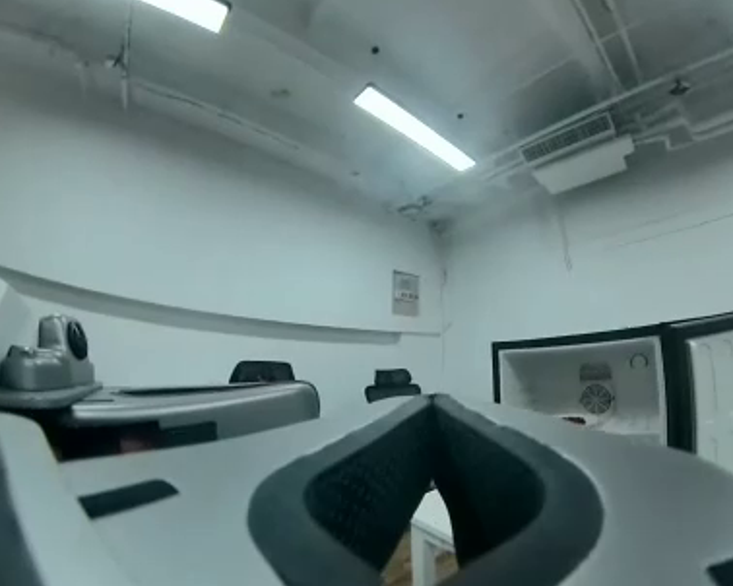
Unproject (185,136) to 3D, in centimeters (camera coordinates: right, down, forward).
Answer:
(-170.2, -132.9, 231.9)

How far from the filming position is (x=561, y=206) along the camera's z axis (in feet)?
8.49

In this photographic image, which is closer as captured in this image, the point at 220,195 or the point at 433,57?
the point at 433,57

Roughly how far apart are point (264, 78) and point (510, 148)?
218.2 cm

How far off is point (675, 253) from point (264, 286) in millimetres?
3675

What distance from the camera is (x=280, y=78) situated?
2041 mm

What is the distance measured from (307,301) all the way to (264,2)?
2.43 m

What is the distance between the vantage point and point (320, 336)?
2.86 metres

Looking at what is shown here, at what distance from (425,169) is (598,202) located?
76.51 inches

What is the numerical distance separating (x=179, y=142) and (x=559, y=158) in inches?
134.67

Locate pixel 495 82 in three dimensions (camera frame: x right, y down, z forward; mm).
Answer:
(1033, -1798, 1936)

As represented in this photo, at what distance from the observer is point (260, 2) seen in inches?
56.44

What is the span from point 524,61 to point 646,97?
116.9 cm

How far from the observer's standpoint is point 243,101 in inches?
86.41

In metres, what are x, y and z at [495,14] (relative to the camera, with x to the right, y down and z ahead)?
(0.802, -1.943, 1.362)

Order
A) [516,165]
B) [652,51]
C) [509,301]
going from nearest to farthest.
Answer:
[652,51]
[516,165]
[509,301]

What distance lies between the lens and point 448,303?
3.80 m

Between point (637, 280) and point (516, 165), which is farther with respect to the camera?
point (516, 165)

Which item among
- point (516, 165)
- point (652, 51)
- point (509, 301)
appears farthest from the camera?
point (509, 301)

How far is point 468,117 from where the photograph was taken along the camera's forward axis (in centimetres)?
238.7

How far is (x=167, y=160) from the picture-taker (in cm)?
222.9

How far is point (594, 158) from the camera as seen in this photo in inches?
73.64
